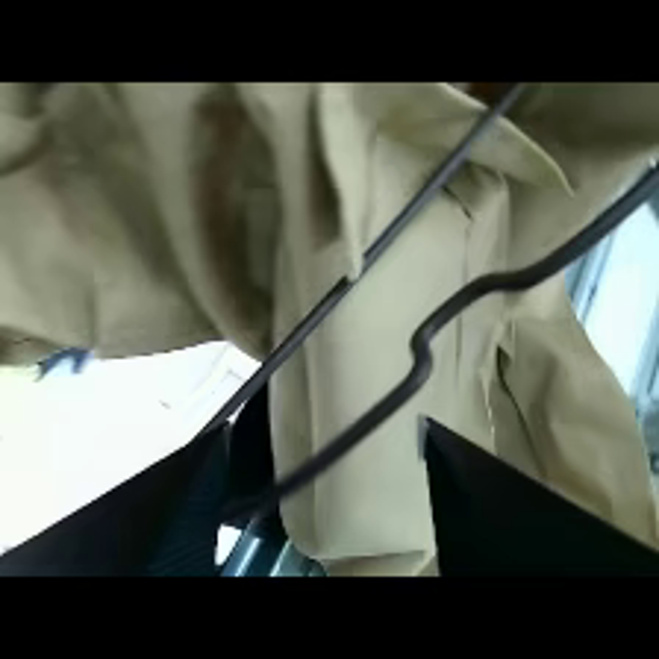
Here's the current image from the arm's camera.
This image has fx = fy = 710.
From where this photo was taken, how far away is point (389, 225)?
(A) 19.1 cm (B) 42.6 cm (C) 28.5 cm
Answer: (C)
From where this photo was taken, how far away is point (354, 342)?
(A) 58.5 cm (B) 15.3 cm (C) 30.0 cm (D) 114.3 cm
Answer: (C)
From where this photo was taken, how far away is point (536, 375)?
(A) 41.7 cm (B) 23.1 cm
Answer: (A)
From where this photo was taken, how far away is point (413, 401)?
(A) 15.1 cm (B) 32.9 cm (C) 71.7 cm
Answer: (B)
From where this photo was taken, how far away is point (428, 366)?
(A) 19.2 cm (B) 32.6 cm (C) 55.2 cm
Answer: (B)
From where this photo was taken, how far away is point (310, 292)?
(A) 28.5 cm (B) 15.9 cm
Answer: (A)
